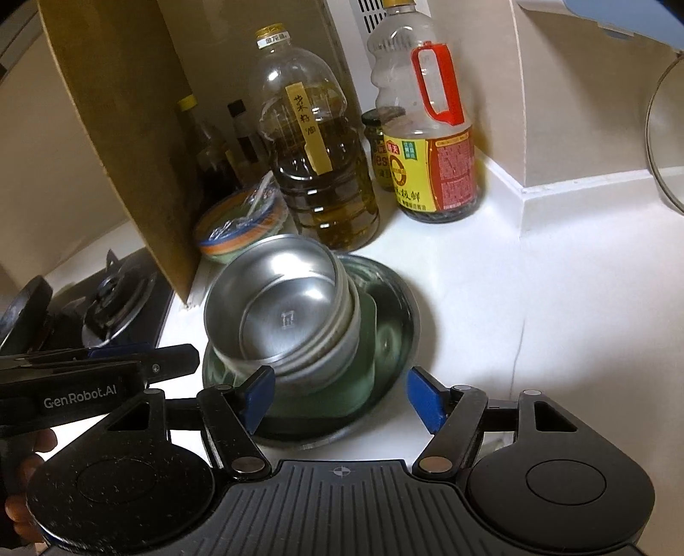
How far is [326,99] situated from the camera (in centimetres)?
28.4

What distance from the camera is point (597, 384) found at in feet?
0.651

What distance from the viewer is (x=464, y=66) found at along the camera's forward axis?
0.316m

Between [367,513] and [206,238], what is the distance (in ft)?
1.398

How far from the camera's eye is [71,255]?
751 mm

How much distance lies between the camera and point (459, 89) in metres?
0.361

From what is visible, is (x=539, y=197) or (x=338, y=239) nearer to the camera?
(x=539, y=197)

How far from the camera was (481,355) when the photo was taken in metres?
0.257

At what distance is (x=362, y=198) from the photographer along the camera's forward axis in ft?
1.204

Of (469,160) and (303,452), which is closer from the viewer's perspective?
(303,452)

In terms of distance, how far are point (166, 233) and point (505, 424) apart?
43.7cm

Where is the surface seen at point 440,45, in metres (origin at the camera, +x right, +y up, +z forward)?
(0.101, 0.252, 0.236)

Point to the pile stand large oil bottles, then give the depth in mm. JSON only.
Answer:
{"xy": [316, 162], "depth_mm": 312}

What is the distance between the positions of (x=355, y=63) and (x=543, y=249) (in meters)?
0.367

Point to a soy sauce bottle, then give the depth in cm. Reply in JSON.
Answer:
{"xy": [432, 128], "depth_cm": 30.3}

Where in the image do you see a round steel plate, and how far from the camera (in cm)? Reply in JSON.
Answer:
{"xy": [398, 299], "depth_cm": 28.3}

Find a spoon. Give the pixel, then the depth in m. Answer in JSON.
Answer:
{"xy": [257, 199], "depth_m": 0.465}

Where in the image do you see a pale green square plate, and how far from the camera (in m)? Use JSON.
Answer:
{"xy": [342, 385], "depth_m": 0.262}

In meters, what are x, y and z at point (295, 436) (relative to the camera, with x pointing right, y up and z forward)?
(-0.035, -0.110, 0.234)

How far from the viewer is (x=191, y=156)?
1.577 ft

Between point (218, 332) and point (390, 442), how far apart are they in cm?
16.0

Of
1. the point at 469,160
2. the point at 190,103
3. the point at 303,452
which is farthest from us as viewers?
the point at 190,103
